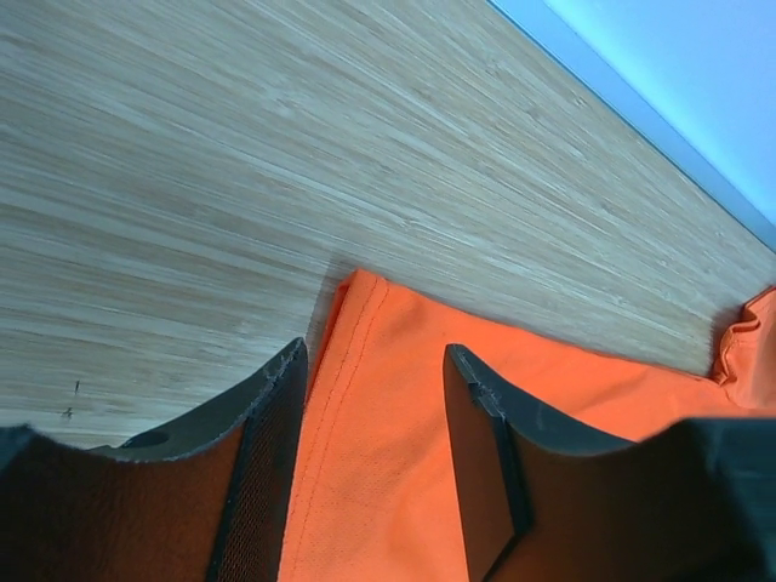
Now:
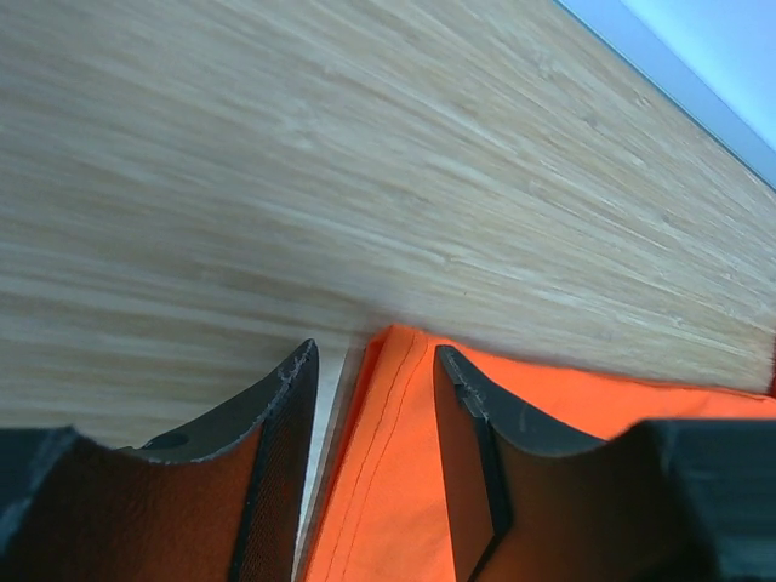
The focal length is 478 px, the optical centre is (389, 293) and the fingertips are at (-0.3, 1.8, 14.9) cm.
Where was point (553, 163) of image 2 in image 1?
[500, 146]
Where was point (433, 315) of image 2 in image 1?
[394, 269]
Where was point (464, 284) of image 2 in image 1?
[422, 244]
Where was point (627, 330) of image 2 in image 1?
[571, 302]
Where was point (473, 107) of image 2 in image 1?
[429, 93]
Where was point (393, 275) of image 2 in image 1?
[358, 230]
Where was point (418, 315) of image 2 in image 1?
[380, 267]
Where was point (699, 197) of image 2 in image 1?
[633, 189]
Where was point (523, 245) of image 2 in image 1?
[473, 216]
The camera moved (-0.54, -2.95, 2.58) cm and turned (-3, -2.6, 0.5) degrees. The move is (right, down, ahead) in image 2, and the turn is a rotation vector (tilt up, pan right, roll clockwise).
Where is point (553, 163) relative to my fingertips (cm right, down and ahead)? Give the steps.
In image 1: (500, 146)
Lens distortion: small
Corrected for the turn = (500, 146) rotated by (3, 2.6, -0.5) degrees = (524, 115)
Shift in y = 115 − 163 = -48 px
Pixels from centre = 115 − 293 = -178 px
Depth = (focal length × move down − pixels from centre × move ahead) / shift = (478 × (-2.95) − (-178) × 2.58) / (-48) = (-1410.1 − (-459.24)) / (-48) = -950.86 / (-48) = 19.8 cm
Right of the camera ≈ 6.9 cm
Down from the camera ≈ -5.5 cm
Offset = (right, down, depth) − fingertips = (6.9, -5.5, 19.8) − (-0.3, 1.8, 14.9) = (7.2, -7.3, 4.9) cm
Would the fingertips close on that exact spot? no
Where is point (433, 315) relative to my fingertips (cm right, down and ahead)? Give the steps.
In image 1: (394, 269)
Lens distortion: small
Corrected for the turn = (394, 269) rotated by (3, 2.6, -0.5) degrees = (415, 244)
Shift in y = 244 − 315 = -71 px
Pixels from centre = 244 − 293 = -49 px
Depth = (focal length × move down − pixels from centre × move ahead) / shift = (478 × (-2.95) − (-49) × 2.58) / (-71) = (-1410.1 − (-126.42)) / (-71) = -1283.68 / (-71) = 18.1 cm
Right of the camera = (x − centre x) × depth / focal length = (433 − 389) × 18.1 / 478 = 1.7 cm
Down from the camera = (y − centre y) × depth / focal length = (315 − 293) × 18.1 / 478 = 0.8 cm
Offset = (right, down, depth) − fingertips = (1.7, 0.8, 18.1) − (-0.3, 1.8, 14.9) = (2.0, -1.0, 3.2) cm
Would the fingertips close on that exact spot? no
